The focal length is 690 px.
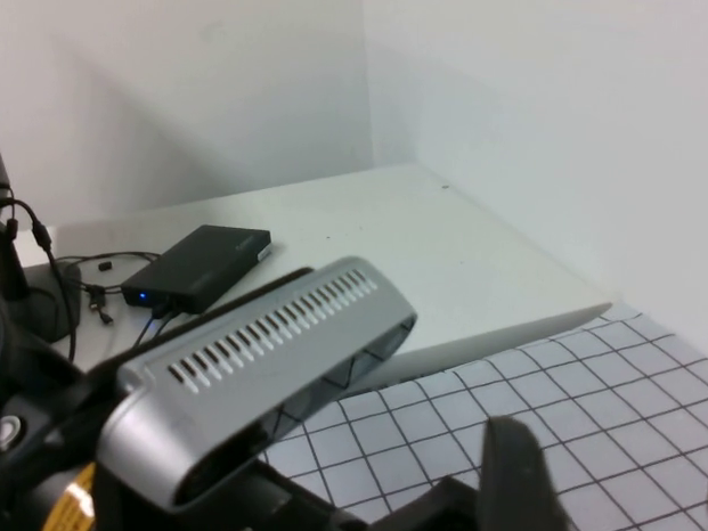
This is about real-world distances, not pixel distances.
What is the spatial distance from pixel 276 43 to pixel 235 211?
281 millimetres

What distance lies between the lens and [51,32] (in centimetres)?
97.4

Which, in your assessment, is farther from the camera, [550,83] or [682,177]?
[550,83]

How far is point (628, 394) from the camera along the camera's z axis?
1.898 feet

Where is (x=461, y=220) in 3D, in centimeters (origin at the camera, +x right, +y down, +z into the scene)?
(14.3, -6.0, 92.3)

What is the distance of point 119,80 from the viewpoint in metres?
1.037

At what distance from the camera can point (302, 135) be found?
119.1 cm

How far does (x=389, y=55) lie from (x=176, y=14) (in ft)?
1.097

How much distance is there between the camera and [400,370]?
65.1 centimetres

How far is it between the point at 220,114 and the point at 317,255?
381mm

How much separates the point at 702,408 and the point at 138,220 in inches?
30.68

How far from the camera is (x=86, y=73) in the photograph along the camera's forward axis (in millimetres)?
1016

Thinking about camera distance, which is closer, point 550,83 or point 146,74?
point 550,83

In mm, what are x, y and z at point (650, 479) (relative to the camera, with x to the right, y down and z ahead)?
(211, 153, 496)

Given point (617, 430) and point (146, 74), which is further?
point (146, 74)

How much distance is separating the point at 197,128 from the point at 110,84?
14.6cm

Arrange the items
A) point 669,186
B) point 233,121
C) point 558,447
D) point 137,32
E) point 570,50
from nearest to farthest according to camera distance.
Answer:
point 558,447, point 669,186, point 570,50, point 137,32, point 233,121

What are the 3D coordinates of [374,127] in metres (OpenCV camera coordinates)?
(0.037, -0.251, 1.250)

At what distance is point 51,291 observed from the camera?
80.1cm

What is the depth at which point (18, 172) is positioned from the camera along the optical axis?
41.69 inches

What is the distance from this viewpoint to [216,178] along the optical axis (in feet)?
3.843

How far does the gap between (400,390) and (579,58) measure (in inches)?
14.19

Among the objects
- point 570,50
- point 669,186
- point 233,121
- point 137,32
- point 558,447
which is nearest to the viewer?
point 558,447
